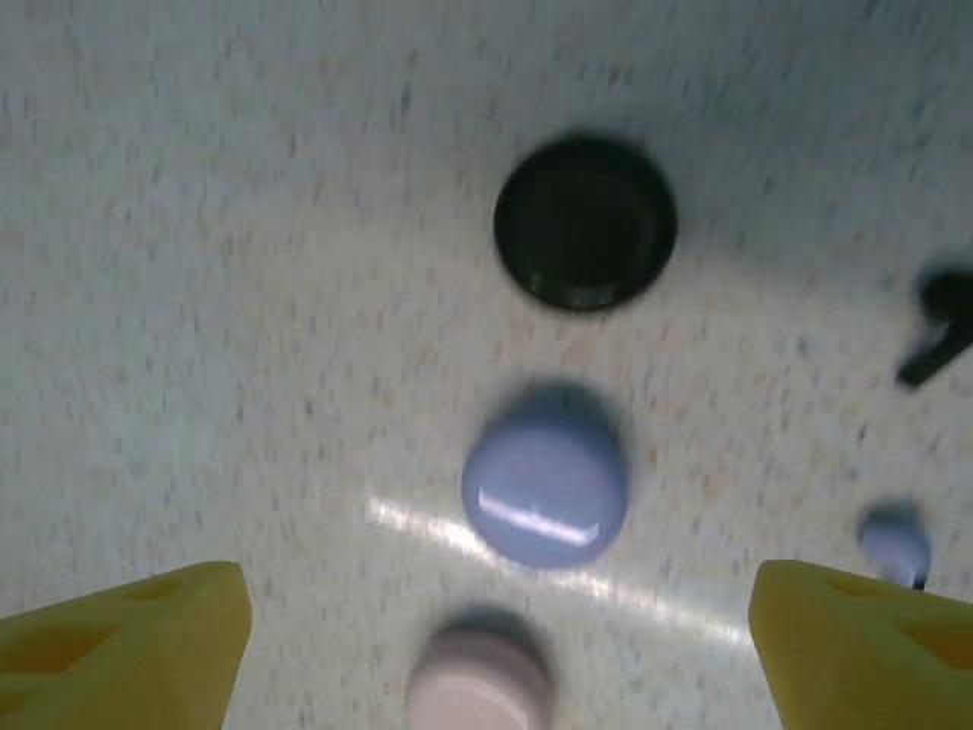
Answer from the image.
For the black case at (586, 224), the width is 46 mm.
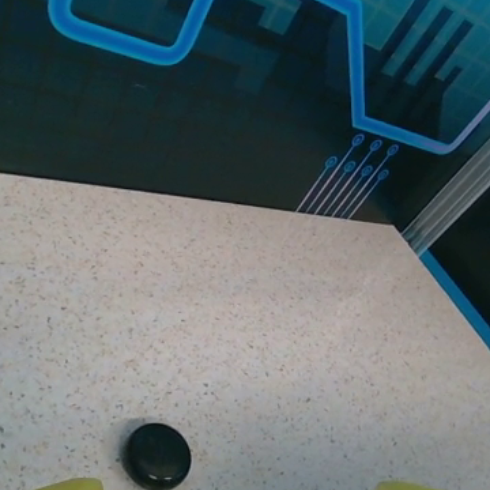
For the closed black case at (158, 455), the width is 48 mm.
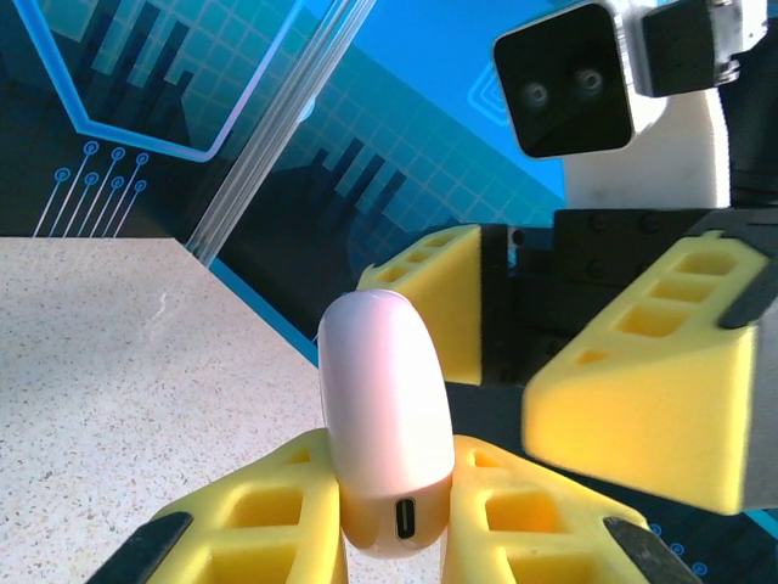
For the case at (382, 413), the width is 19 mm.
